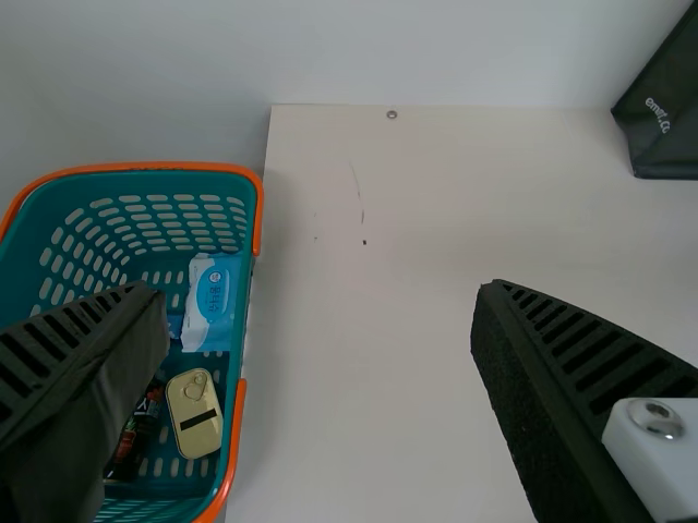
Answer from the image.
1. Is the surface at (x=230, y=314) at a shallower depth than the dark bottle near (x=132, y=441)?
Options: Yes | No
No
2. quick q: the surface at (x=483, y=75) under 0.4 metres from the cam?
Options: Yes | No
No
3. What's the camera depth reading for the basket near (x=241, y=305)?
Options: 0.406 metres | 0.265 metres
0.406 metres
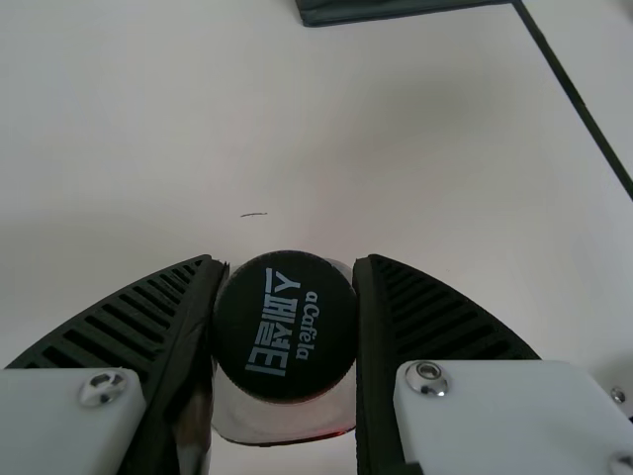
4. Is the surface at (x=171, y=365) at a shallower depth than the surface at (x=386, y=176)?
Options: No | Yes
Yes
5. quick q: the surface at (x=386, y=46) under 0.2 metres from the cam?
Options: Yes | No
No
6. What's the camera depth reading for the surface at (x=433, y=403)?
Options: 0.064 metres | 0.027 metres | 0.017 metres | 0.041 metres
0.064 metres
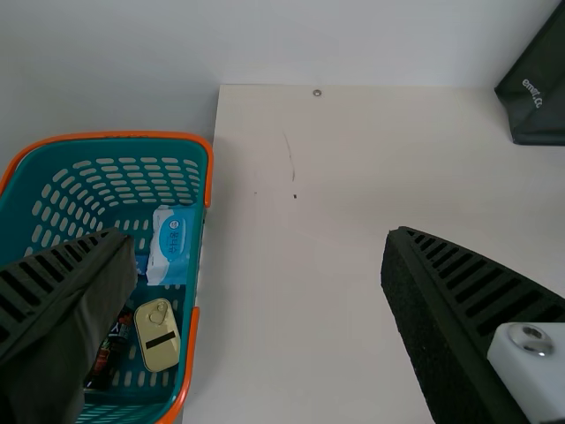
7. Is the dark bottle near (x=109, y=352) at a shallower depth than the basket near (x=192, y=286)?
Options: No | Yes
No
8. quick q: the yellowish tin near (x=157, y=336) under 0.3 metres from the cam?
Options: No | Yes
No
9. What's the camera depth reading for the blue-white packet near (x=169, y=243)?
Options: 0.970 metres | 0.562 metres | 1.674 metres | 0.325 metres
0.562 metres
